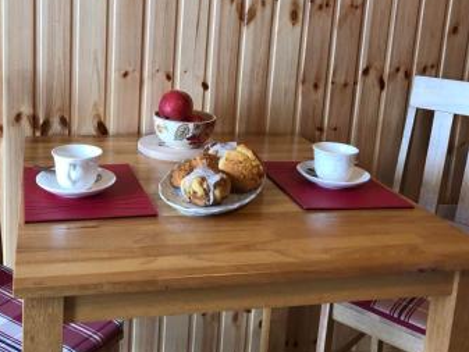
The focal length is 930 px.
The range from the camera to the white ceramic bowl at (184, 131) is 213.4 centimetres.
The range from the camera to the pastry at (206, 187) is 179.0 centimetres.
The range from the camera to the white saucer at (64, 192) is 182.7 centimetres.
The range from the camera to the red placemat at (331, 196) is 193.1 centimetres.
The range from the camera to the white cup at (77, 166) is 180.7 centimetres.
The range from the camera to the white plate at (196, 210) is 178.7 centimetres.
